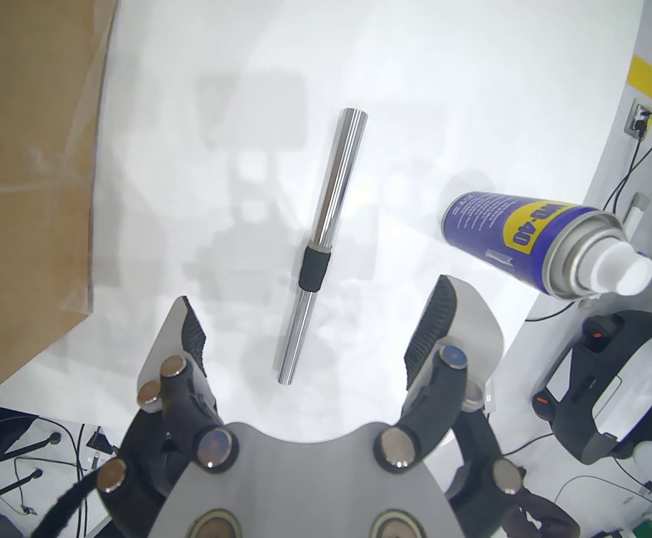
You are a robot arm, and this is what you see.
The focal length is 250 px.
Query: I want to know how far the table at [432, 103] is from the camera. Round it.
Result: 16 centimetres
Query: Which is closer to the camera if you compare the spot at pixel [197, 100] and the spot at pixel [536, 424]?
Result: the spot at pixel [197, 100]
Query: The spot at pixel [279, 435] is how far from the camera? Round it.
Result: 28 centimetres
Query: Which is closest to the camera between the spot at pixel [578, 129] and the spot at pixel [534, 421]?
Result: the spot at pixel [578, 129]
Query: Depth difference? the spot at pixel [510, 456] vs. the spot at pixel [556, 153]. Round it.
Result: 110 centimetres
